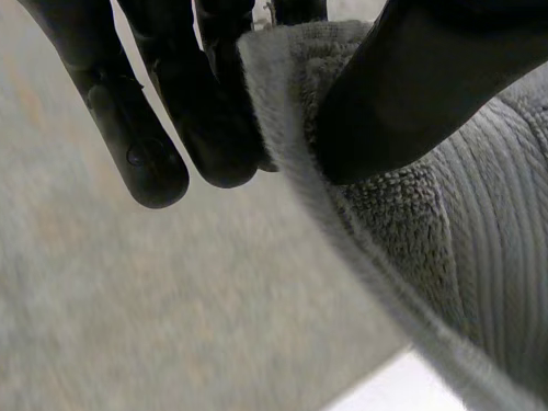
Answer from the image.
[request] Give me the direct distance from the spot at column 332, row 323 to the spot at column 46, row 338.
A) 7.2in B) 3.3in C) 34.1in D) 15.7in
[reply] D) 15.7in
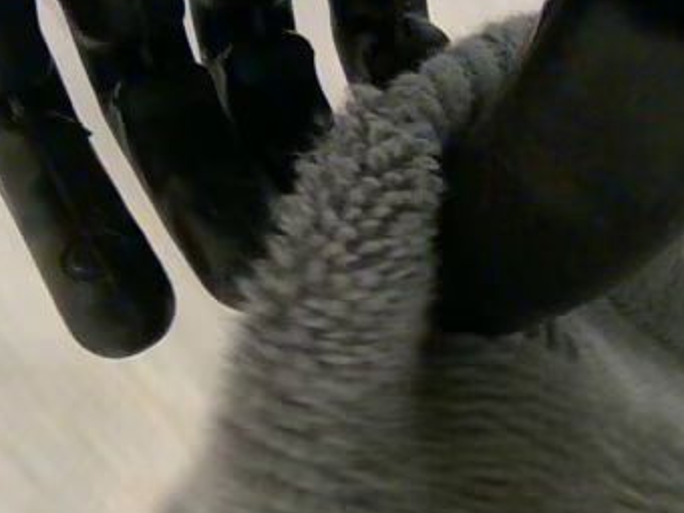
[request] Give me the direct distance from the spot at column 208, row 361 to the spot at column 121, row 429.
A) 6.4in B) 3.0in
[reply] B) 3.0in
